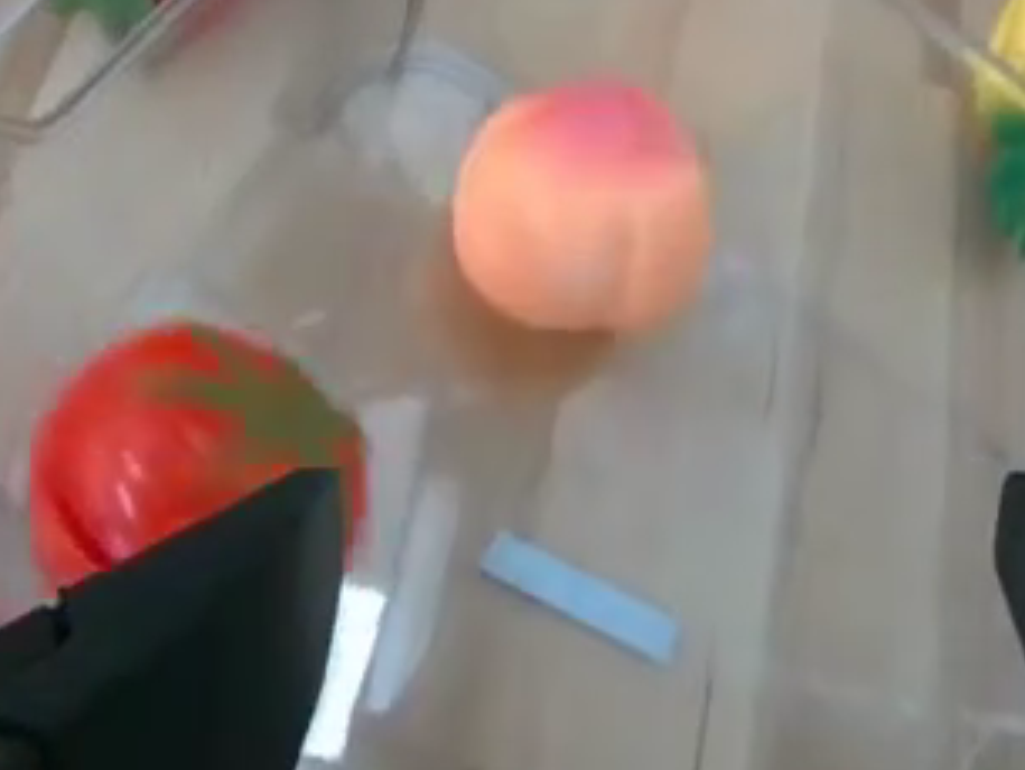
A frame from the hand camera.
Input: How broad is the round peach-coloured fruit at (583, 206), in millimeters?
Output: 52 mm
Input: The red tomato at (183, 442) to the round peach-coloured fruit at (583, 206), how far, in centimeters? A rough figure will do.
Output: 8 cm
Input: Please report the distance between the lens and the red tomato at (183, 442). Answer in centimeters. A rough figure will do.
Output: 17 cm
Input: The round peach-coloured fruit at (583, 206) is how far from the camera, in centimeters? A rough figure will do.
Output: 21 cm
